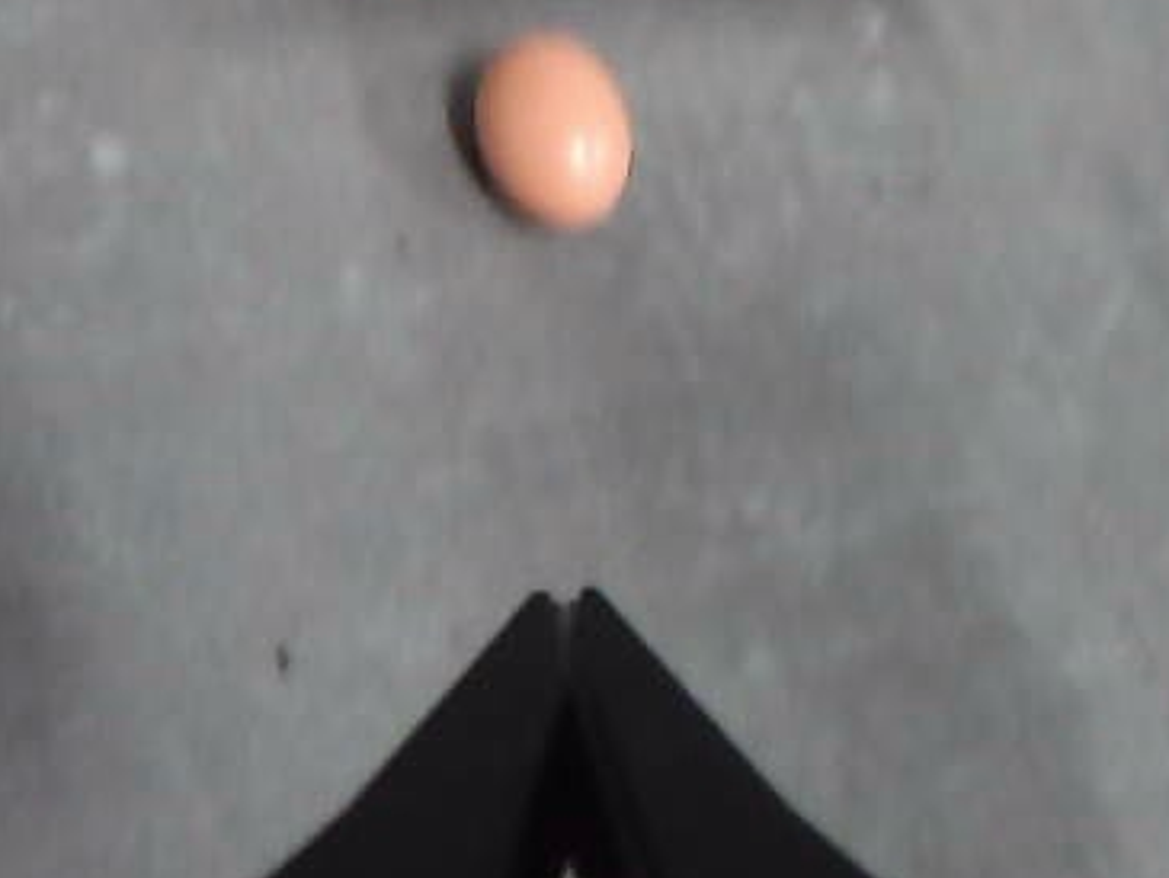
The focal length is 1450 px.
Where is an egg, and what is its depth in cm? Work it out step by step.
Position in the image: (549, 100)
Endpoints: (552, 33), (552, 225)
Apparent size = 225 - 33 = 192 px
True size ≈ 5.8 cm
Distance = focal length * true size / apparent size = 1450 * 5.8 / 192 = 43.8 cm
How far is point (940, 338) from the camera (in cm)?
49.1
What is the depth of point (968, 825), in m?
0.396
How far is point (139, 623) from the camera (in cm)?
31.6
